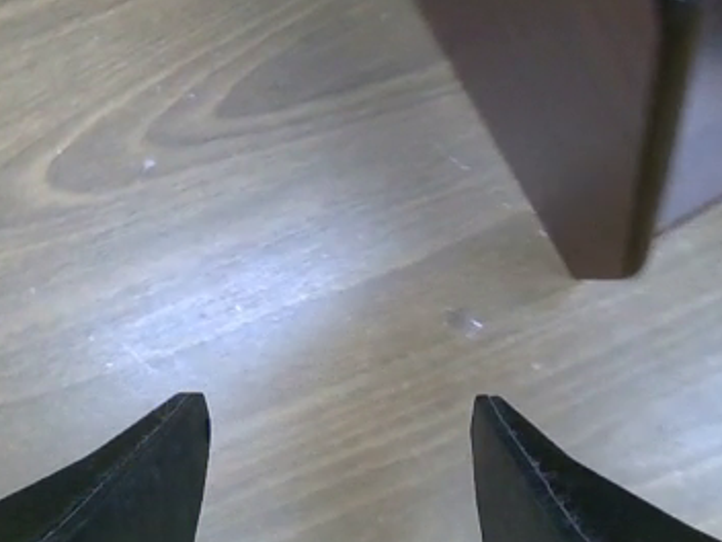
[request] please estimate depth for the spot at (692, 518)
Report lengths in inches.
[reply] 9.8 inches
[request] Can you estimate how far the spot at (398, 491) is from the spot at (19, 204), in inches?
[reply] 5.9 inches
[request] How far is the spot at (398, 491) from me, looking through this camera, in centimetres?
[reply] 25.0 centimetres
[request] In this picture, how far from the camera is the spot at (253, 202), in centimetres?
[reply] 25.3 centimetres
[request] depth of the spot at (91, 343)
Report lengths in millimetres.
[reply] 252 millimetres
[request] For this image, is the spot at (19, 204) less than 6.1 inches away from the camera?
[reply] no
